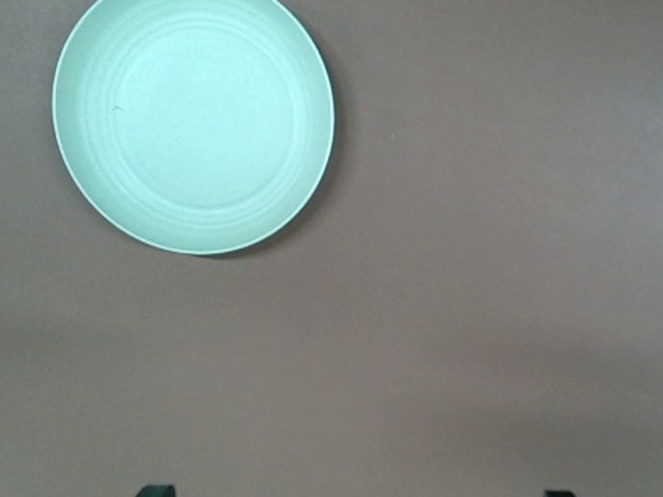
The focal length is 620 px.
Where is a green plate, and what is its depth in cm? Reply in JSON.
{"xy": [194, 101], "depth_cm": 52.4}
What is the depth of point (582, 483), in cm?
59.5
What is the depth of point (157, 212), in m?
0.532
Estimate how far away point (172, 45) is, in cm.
51.5
